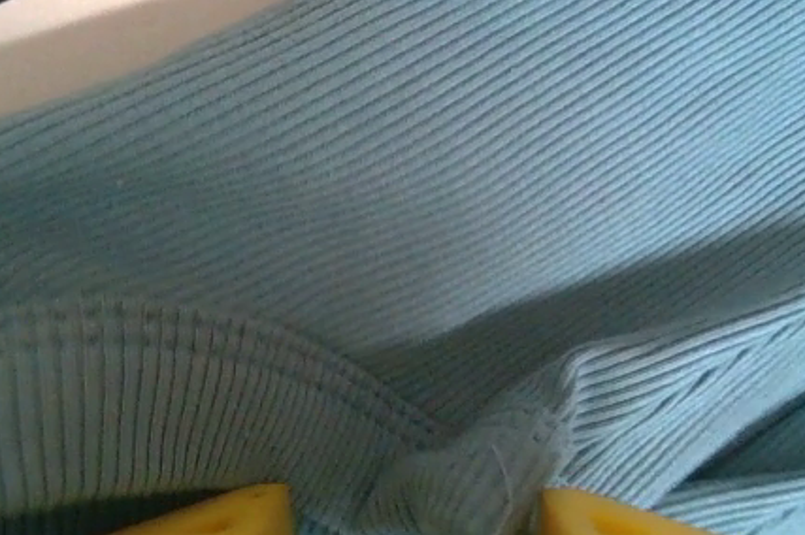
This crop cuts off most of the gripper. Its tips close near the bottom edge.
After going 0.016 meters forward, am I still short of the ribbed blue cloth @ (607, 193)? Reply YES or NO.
YES.
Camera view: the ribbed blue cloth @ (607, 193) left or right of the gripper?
right
